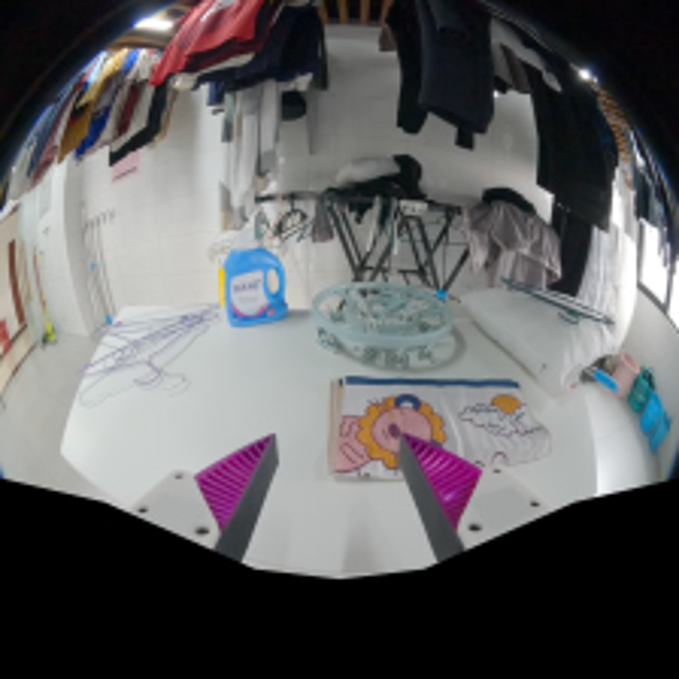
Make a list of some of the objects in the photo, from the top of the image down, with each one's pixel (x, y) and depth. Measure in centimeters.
1. white pillow: [359, 171], 112.8 cm
2. gray garment: [322, 225], 129.1 cm
3. gray garment: [507, 240], 92.9 cm
4. black folding rack: [368, 265], 160.3 cm
5. blue detergent bottle: [250, 304], 60.7 cm
6. white pillow: [556, 350], 38.0 cm
7. cartoon zipper pouch: [483, 422], 35.4 cm

